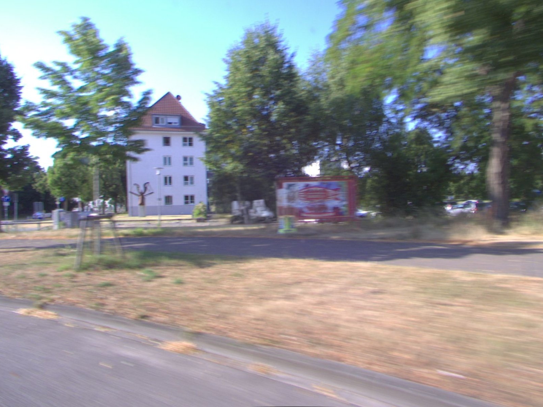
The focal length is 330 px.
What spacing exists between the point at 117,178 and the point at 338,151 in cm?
7066

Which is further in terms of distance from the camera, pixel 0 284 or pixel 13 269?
pixel 13 269

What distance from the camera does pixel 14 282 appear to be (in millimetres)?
6741

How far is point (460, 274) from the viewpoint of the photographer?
6181 mm

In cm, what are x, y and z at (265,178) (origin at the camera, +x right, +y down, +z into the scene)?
(-23, -100, 1431)

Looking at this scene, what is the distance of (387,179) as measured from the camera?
21.7 metres

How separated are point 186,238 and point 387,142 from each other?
40.0 feet

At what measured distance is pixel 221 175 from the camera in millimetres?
15776

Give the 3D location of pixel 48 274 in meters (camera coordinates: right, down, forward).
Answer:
(-4.72, 1.45, 7.35)

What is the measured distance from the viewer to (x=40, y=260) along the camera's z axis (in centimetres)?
952

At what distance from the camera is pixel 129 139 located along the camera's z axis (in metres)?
8.27

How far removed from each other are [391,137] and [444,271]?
1365cm

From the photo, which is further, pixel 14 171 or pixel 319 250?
pixel 14 171

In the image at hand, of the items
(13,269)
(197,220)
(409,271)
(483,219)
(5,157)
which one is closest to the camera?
(409,271)

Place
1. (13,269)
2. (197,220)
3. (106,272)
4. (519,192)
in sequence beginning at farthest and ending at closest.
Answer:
1. (197,220)
2. (519,192)
3. (13,269)
4. (106,272)

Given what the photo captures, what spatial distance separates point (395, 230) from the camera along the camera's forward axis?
14184 mm

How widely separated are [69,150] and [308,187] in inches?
366

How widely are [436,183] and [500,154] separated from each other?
330 inches

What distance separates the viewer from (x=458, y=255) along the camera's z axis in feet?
26.6

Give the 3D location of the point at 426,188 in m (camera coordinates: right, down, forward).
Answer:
(10.46, -0.97, 21.83)

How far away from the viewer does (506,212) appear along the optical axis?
12326mm

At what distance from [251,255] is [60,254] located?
6.16 meters

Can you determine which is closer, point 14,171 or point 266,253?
point 266,253
